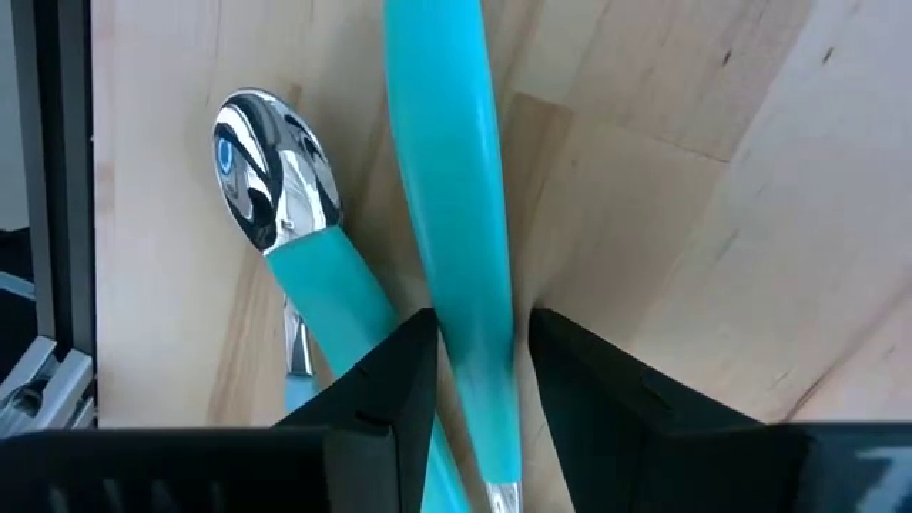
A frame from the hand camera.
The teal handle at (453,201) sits 4.0 cm from the gripper's fingertips.
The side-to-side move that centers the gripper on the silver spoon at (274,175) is 4.6 cm to the left.
